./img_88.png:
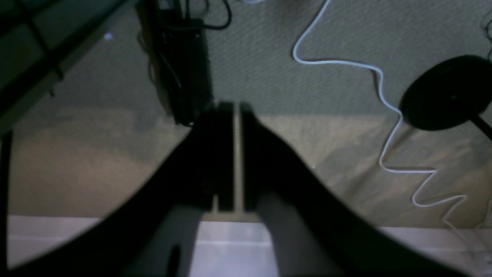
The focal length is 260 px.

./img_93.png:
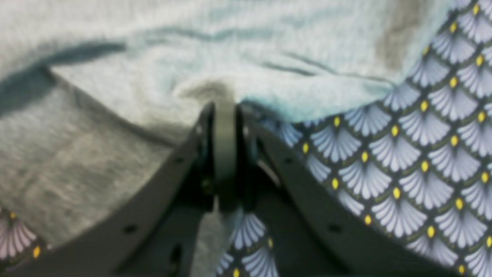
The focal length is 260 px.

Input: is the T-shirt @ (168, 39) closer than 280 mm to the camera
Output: Yes
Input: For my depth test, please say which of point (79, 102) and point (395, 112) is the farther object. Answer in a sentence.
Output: Ranking point (79, 102) and point (395, 112) by depth, the farther comes out as point (395, 112).
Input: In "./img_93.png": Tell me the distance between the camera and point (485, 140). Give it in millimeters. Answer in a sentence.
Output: The image puts point (485, 140) at a depth of 178 mm.
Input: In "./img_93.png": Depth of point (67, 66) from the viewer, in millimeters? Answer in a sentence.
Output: The z-distance from the camera to point (67, 66) is 155 mm.
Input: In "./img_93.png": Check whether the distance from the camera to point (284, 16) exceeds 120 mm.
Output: Yes
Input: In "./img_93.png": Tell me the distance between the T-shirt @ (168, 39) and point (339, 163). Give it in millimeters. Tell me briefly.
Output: Straight-line distance, the T-shirt @ (168, 39) to point (339, 163): 138 mm.
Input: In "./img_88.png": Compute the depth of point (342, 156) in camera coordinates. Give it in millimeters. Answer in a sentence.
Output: The depth of point (342, 156) is 805 mm.
